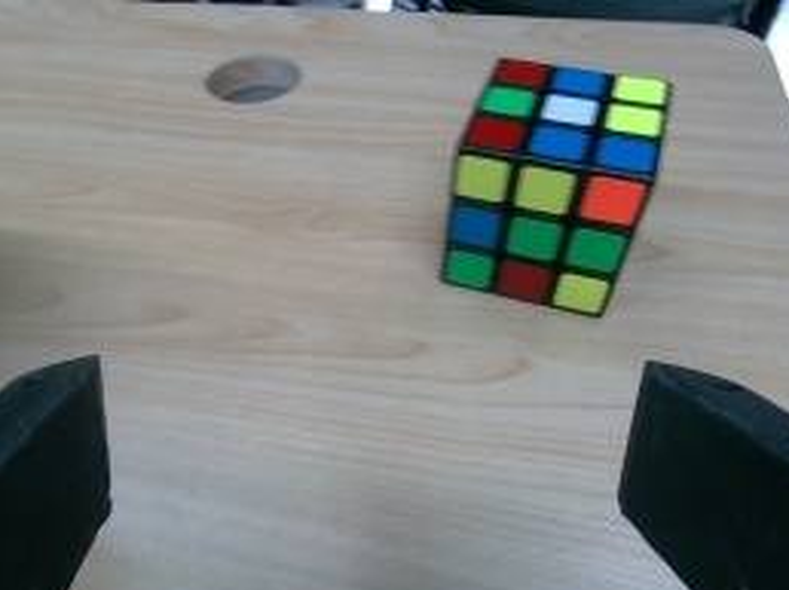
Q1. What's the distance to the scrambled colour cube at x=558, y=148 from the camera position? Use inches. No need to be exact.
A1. From the viewpoint of this photo, the scrambled colour cube at x=558, y=148 is 7 inches away.

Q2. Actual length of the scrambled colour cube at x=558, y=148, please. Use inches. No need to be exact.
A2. In the real world, the longest dimension of the scrambled colour cube at x=558, y=148 is about 3 inches.

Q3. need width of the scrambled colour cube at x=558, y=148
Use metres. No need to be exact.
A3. Measured across, the scrambled colour cube at x=558, y=148 comes to 0.05 metres.

